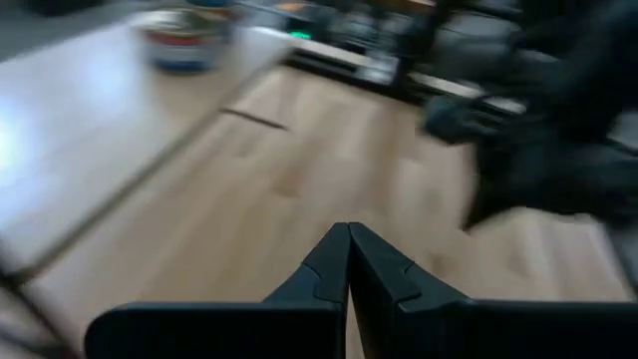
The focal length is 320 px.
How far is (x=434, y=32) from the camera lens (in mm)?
584

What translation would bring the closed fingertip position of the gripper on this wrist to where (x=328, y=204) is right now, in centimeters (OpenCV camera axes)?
(0.0, 1.2, 32.9)

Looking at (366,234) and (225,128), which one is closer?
(366,234)

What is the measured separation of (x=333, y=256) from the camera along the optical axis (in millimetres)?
77

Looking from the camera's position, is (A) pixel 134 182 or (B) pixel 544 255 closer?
(A) pixel 134 182

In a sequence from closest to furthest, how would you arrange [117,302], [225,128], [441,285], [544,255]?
[441,285] → [117,302] → [544,255] → [225,128]

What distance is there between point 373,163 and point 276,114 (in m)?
0.196

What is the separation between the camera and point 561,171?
0.684 feet

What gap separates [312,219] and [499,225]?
274 millimetres

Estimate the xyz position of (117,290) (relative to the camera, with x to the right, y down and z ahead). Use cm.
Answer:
(-19.8, 10.5, 31.0)

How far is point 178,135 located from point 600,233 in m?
0.595

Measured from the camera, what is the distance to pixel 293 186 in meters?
0.452

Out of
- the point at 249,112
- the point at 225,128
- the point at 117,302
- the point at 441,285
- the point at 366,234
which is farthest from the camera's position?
the point at 249,112

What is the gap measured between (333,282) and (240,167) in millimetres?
420

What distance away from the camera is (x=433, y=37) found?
0.593 m

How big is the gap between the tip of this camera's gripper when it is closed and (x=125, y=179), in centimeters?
18.1

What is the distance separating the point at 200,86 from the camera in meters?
0.323

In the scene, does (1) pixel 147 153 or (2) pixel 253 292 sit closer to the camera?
(1) pixel 147 153

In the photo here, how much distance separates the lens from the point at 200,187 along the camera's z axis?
0.423 meters

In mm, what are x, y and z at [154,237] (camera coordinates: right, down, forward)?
(-186, 62, 359)

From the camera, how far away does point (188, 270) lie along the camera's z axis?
0.338 metres

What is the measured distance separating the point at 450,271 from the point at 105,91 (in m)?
0.413

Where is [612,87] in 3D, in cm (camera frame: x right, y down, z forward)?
(18.9, -6.2, 20.7)

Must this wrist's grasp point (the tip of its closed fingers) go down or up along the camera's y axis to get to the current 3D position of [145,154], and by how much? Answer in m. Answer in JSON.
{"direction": "up", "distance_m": 0.040}

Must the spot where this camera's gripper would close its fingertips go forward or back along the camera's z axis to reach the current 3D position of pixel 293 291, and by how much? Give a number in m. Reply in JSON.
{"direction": "back", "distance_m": 0.048}

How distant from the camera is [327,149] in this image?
20.84 inches

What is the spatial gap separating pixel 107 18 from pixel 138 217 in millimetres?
3157
